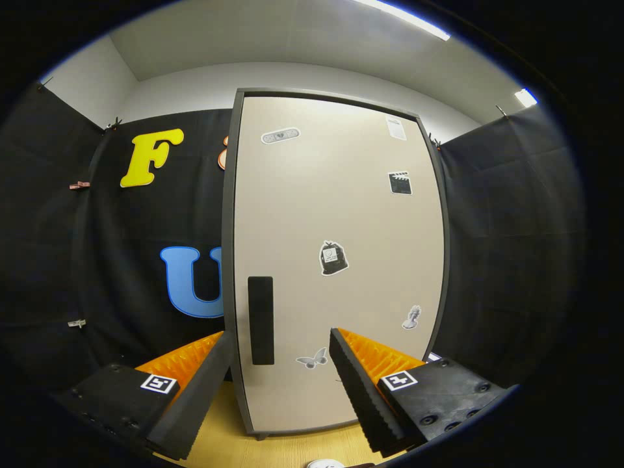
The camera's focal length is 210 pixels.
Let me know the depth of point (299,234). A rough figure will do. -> 27 cm
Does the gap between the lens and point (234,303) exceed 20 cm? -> yes
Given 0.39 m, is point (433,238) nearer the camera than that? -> yes
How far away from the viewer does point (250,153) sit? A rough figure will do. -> 27 cm
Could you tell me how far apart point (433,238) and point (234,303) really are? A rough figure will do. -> 32 cm
